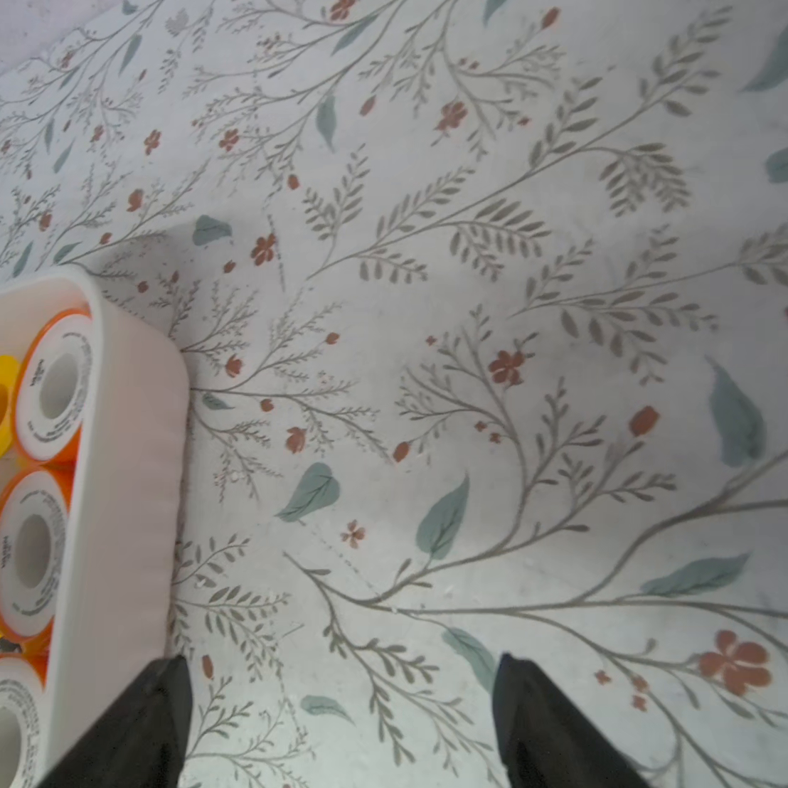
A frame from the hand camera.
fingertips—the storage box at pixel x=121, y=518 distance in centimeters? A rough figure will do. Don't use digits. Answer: Fourteen centimetres.
